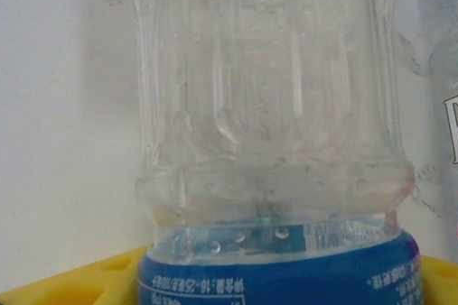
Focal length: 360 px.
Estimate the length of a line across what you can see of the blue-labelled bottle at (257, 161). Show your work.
Real size ≈ 9.4 cm
Opposite edges: (144, 165), (405, 158)
Size in pixels = √((405 - 144)² + (165 - 158)²) = 261 px
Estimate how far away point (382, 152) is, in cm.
13.0
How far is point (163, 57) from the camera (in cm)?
10.7
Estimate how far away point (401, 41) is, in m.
0.147
